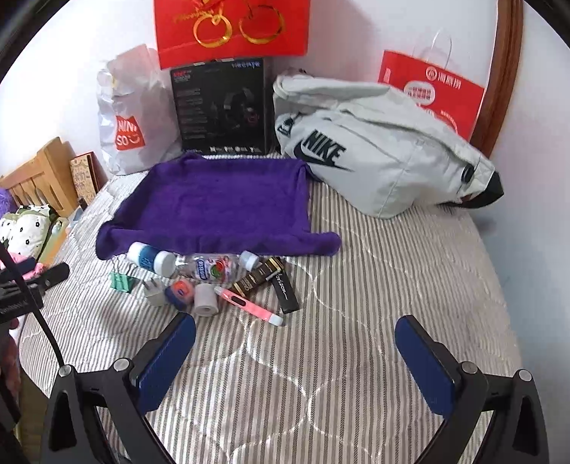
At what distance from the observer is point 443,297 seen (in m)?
0.274

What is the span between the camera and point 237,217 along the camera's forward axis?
37.9cm

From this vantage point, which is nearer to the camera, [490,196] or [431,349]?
[431,349]

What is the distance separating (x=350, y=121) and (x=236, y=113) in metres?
0.243

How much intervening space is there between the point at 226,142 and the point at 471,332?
0.599m

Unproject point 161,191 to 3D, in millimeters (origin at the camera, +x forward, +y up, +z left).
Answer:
(437, 87, 257)

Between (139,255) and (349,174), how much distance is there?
347 millimetres

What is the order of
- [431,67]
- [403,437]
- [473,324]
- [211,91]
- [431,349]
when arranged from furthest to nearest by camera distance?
[211,91], [431,67], [473,324], [403,437], [431,349]

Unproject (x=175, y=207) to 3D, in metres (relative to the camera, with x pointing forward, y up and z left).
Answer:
(0.401, 0.048, 0.202)

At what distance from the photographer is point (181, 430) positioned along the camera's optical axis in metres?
0.166

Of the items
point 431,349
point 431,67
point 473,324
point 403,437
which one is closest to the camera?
point 431,349

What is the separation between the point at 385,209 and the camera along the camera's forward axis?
36.5 centimetres

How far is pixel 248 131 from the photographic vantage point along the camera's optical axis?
19.11 inches

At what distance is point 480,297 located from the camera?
0.880 ft

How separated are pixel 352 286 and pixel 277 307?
101 millimetres

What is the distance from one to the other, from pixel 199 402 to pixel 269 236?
22.2cm

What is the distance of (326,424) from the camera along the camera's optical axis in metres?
0.178

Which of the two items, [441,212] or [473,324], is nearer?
[473,324]

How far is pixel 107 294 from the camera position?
0.280 metres

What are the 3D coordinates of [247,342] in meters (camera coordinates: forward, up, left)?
(0.245, -0.125, 0.044)

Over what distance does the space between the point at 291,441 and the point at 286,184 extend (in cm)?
39.5

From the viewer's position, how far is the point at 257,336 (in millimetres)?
249

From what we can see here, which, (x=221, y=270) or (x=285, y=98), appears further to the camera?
(x=285, y=98)
